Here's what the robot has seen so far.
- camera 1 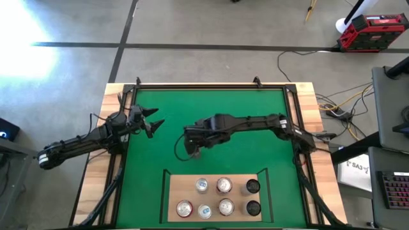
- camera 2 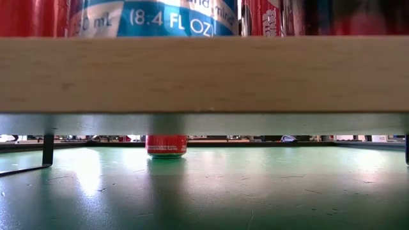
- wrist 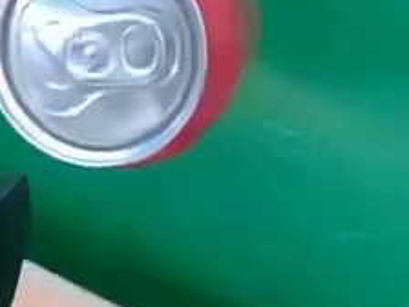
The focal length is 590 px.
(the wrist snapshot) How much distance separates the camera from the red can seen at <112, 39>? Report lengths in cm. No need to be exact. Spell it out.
fifteen centimetres
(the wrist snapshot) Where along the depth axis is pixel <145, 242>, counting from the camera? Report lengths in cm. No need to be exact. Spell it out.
thirty centimetres
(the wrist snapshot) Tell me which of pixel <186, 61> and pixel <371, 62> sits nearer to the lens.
pixel <186, 61>
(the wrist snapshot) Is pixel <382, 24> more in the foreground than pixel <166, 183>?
yep
